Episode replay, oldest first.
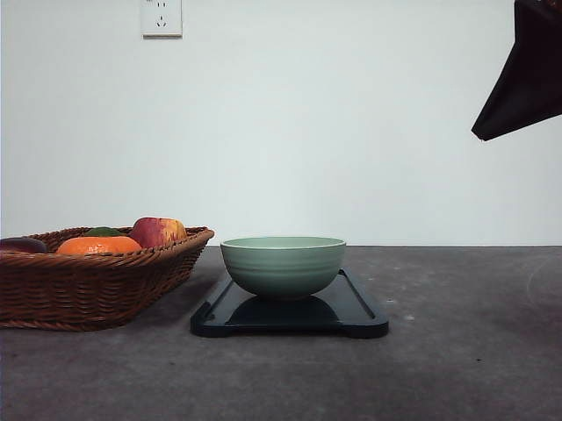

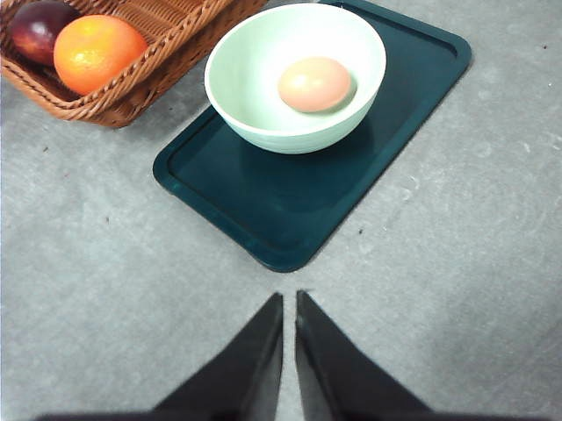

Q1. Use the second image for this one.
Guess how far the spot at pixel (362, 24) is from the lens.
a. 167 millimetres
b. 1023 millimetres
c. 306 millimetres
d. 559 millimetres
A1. c.

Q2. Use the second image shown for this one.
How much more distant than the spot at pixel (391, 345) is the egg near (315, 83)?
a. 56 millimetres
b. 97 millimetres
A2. a.

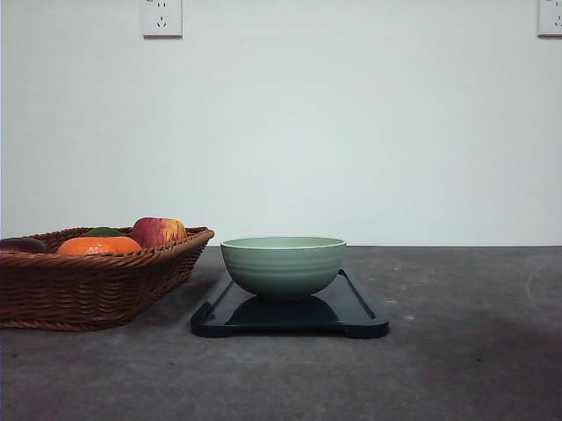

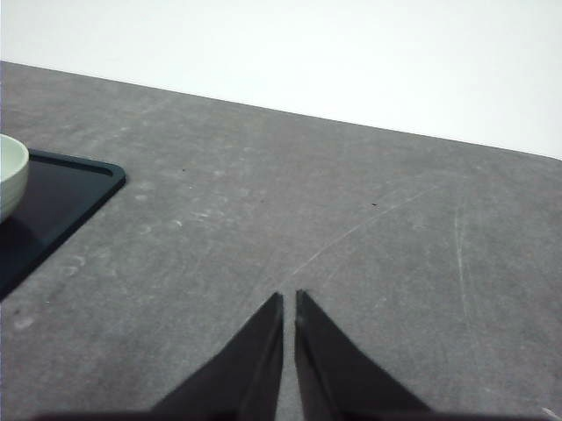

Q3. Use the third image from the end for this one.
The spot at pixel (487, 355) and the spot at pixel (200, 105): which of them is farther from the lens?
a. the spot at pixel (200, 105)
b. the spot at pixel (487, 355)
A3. a.

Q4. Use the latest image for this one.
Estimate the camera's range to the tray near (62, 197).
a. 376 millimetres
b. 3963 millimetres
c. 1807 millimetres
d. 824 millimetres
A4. a.

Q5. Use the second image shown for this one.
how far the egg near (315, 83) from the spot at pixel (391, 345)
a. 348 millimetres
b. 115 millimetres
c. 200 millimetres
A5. c.

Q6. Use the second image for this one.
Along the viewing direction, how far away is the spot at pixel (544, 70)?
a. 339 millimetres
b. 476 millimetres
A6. a.

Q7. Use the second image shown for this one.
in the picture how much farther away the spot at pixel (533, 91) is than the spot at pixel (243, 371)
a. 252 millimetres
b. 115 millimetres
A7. a.

